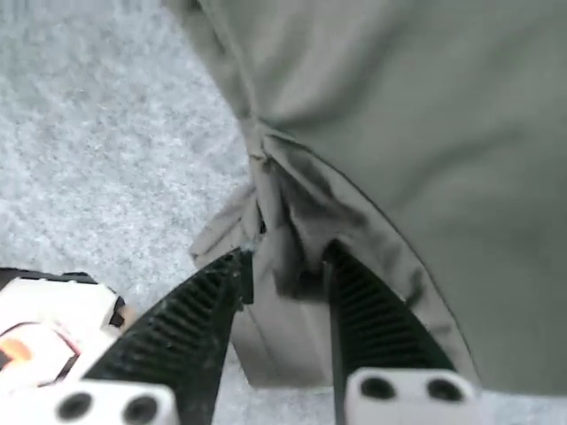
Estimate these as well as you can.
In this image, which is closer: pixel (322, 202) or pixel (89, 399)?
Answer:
pixel (89, 399)
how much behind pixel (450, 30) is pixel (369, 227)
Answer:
1.1 inches
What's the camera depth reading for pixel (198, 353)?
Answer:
3.5 inches
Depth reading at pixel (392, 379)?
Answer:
3.1 inches
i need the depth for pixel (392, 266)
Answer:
5.5 inches
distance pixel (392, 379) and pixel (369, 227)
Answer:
2.5 inches
